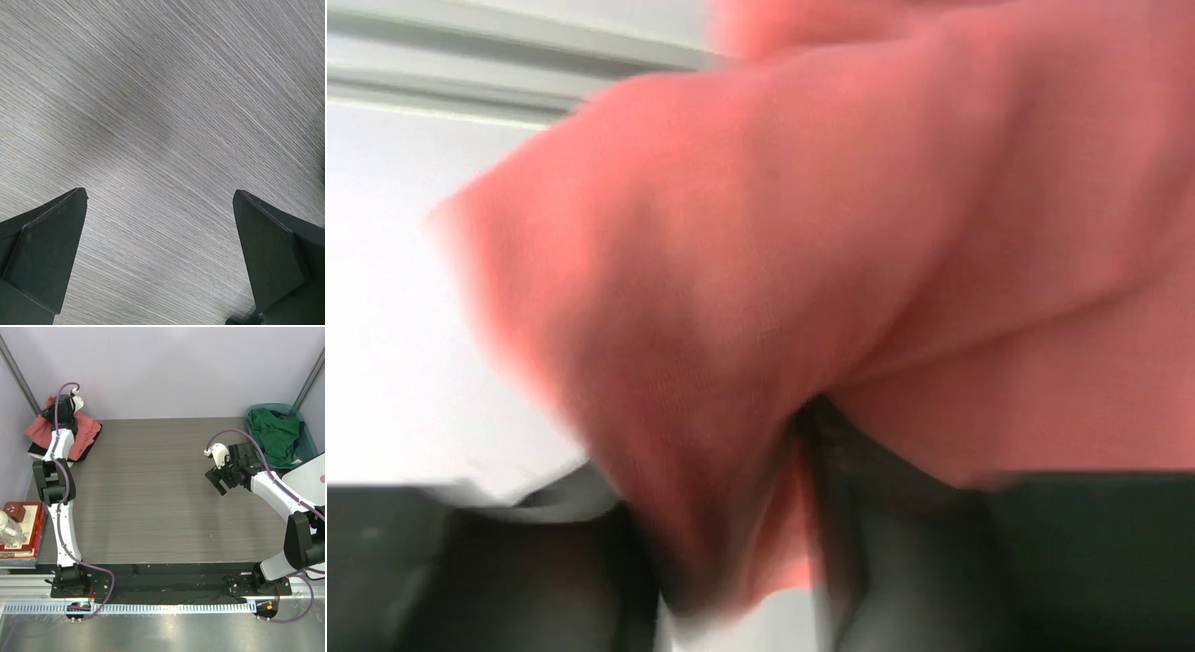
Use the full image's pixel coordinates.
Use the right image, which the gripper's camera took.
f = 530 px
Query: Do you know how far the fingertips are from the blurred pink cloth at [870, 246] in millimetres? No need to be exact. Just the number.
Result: 58
